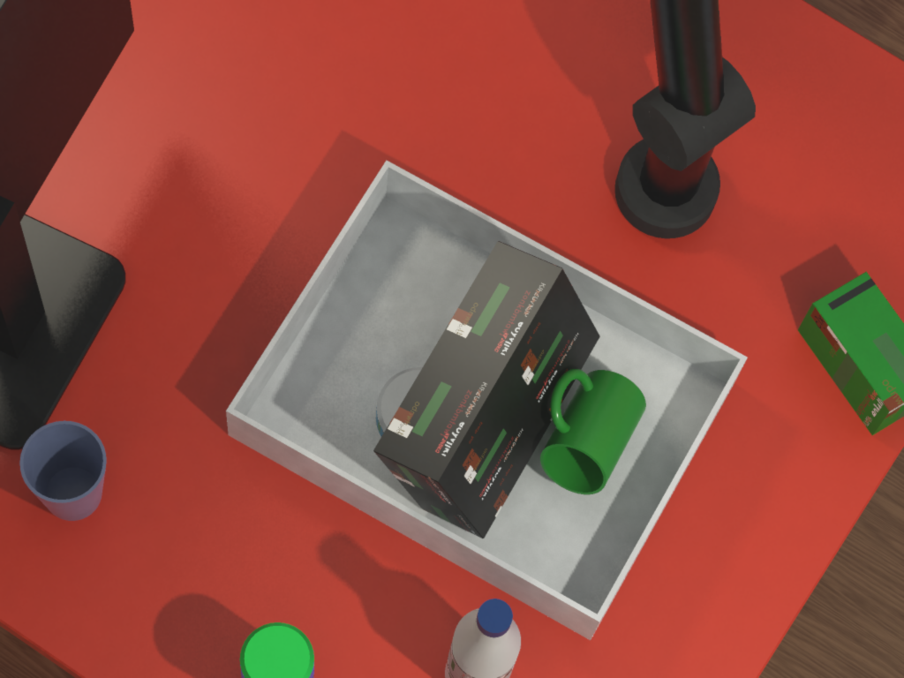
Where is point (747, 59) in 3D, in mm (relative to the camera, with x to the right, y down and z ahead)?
(306, -290, 2522)

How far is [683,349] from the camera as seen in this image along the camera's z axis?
93.66 inches

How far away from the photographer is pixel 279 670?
2151 millimetres

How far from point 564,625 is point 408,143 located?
0.520m

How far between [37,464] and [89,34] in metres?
0.404

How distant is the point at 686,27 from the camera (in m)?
2.141

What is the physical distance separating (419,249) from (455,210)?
67 mm

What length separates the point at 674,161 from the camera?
89.82 inches

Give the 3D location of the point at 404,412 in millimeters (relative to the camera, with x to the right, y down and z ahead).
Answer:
(-43, 67, 2199)

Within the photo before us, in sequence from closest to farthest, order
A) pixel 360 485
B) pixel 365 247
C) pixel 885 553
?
pixel 360 485, pixel 365 247, pixel 885 553

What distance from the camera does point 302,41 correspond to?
249.9 centimetres

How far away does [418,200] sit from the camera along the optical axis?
2408 millimetres

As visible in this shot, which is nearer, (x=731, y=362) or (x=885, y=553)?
(x=731, y=362)

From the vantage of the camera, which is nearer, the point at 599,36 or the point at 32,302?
the point at 32,302

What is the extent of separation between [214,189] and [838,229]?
63.2cm

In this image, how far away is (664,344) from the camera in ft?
7.858

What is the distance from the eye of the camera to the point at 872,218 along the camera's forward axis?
97.20 inches
